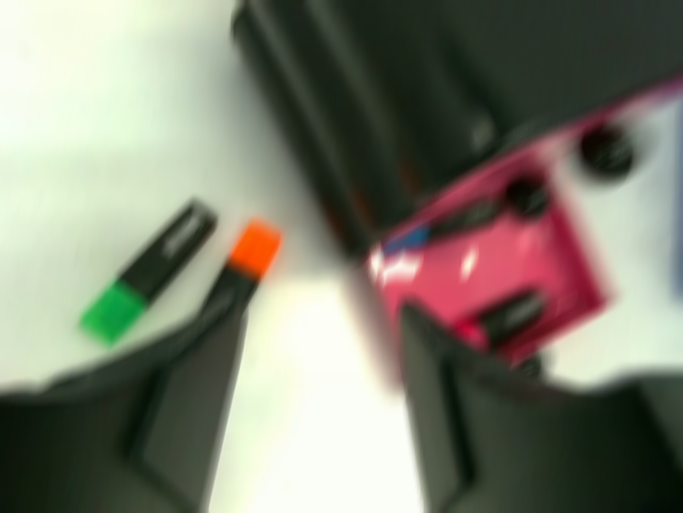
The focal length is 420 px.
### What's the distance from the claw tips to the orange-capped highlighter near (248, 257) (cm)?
It's 14.6 cm.

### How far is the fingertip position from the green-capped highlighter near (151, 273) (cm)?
My estimate: 16.3 cm.

